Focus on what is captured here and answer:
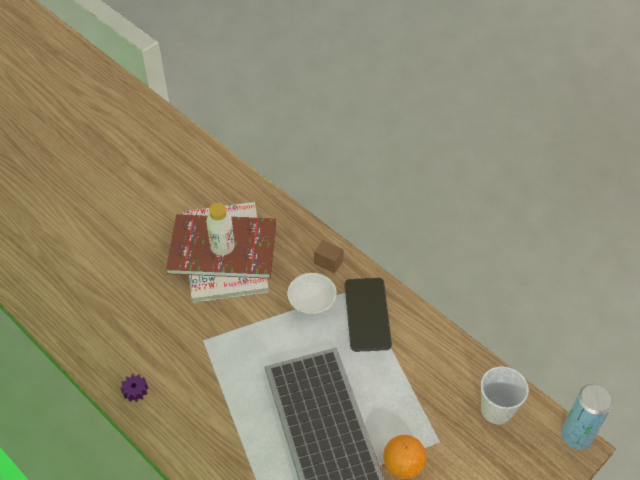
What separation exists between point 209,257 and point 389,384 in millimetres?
407

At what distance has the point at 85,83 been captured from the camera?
2008 mm

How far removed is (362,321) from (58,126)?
2.604 feet

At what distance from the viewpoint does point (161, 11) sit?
3.62 metres

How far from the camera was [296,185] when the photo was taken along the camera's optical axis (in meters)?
3.08

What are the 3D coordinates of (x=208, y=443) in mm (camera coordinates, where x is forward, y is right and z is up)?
(1499, -183, -333)

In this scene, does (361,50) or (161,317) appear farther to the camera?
(361,50)

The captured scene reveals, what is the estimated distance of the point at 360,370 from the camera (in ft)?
5.19

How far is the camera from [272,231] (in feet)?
5.66

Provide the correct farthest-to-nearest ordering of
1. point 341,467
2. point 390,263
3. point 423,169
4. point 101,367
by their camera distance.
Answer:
point 423,169, point 390,263, point 101,367, point 341,467

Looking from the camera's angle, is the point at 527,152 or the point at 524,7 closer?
the point at 527,152

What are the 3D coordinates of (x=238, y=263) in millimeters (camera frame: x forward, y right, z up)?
(1681, -150, -43)

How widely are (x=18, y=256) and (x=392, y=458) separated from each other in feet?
2.64

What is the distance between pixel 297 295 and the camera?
1667 millimetres

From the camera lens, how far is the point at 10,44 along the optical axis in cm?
208.5

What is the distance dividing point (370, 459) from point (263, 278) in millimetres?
398

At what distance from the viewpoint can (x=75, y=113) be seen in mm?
1953

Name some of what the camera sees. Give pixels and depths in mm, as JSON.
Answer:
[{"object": "book", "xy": [236, 263], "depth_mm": 1681}, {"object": "cup", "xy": [502, 394], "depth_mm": 1541}]
